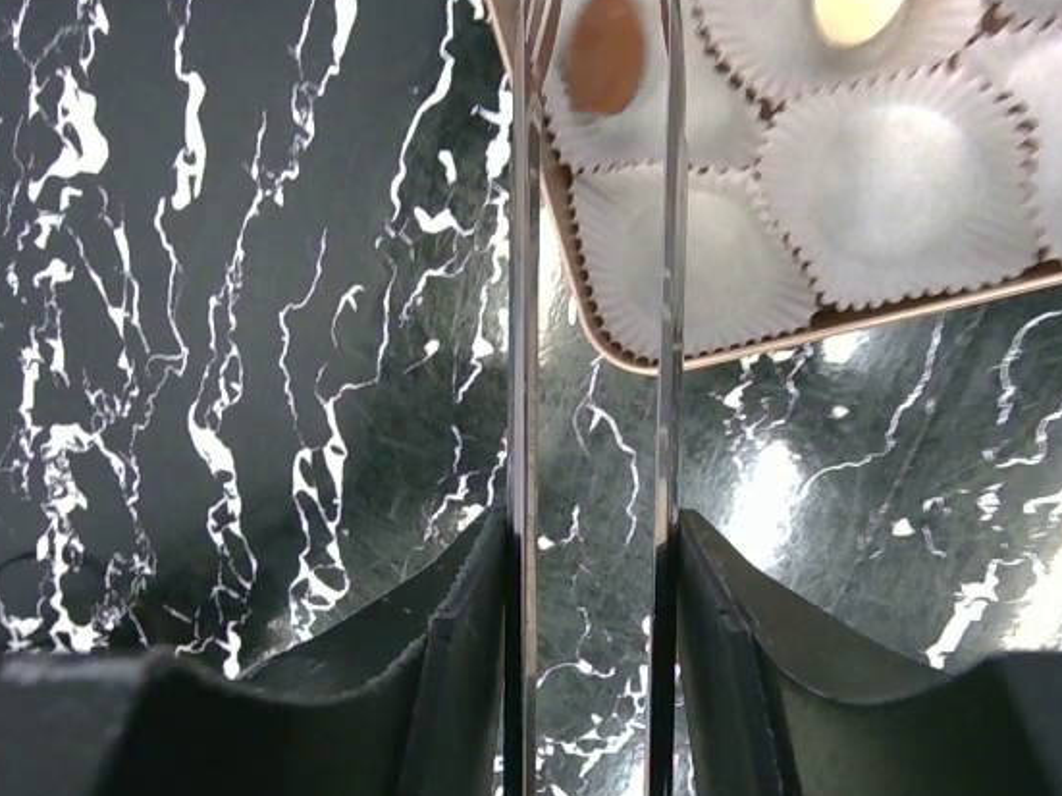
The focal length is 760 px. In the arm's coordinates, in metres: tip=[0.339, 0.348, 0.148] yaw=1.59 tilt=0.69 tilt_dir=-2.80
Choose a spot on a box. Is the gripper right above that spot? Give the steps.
Box: at (901, 315)
Spot straight below the gripper: (690, 400)
Offset right in the picture ≈ 0.064 m
Offset up in the picture ≈ 0.036 m
Picture right, in the arm's axes = (cos(yaw), sin(yaw)) = (cos(1.59), sin(1.59)) = (-0.019, 1.000)
Picture up, in the arm's axes = (-sin(yaw), cos(yaw)) = (-1.000, -0.019)
Move = offset right × picture right + offset up × picture up = 0.064 × (-0.019, 1.000) + 0.036 × (-1.000, -0.019) = (-0.037, 0.063) m
Target = tip + move = (0.339, 0.348) + (-0.037, 0.063) = (0.302, 0.411) m
Length of the move = √((-0.037)² + 0.063²) = 0.073 m
Lined up (within 0.02 m)? 0.073 ≥ 0.02, so no
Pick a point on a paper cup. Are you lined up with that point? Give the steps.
Paper cup: at (901, 180)
Spot straight below the gripper: (690, 400)
Offset right in the picture ≈ 0.063 m
Offset up in the picture ≈ 0.072 m
Picture right, in the arm's axes = (cos(yaw), sin(yaw)) = (cos(1.59), sin(1.59)) = (-0.019, 1.000)
Picture up, in the arm's axes = (-sin(yaw), cos(yaw)) = (-1.000, -0.019)
Move = offset right × picture right + offset up × picture up = 0.063 × (-0.019, 1.000) + 0.072 × (-1.000, -0.019) = (-0.073, 0.062) m
Target = tip + move = (0.339, 0.348) + (-0.073, 0.062) = (0.266, 0.410) m
Length of the move = √((-0.073)² + 0.062²) = 0.096 m
Lined up (within 0.02 m)? 0.096 ≥ 0.02, so no
